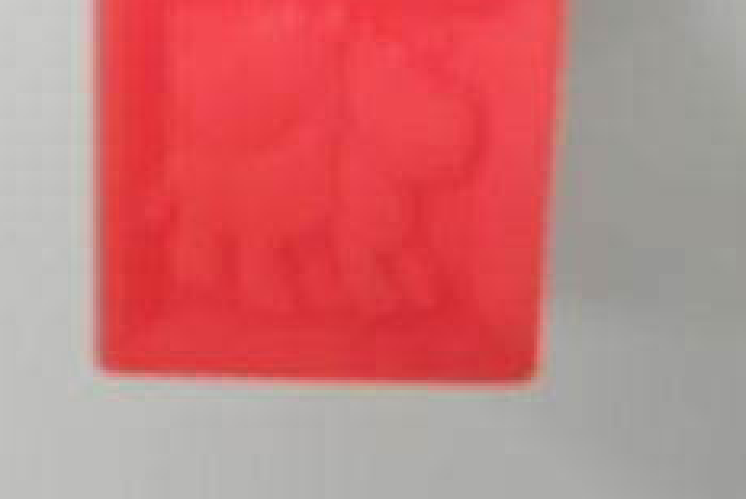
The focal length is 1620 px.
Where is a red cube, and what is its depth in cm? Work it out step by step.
Position in the image: (329, 43)
Edge pixels: (96, 114), (550, 127)
Apparent span = √((550 - 96)² + (127 - 114)²) = 454 px
Real span ≈ 5.2 cm
Distance = focal length × real span / apparent span = 1620 × 5.2 / 454 = 18.6 cm
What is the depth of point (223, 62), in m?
0.186
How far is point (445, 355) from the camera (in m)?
0.192
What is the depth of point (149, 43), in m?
0.185
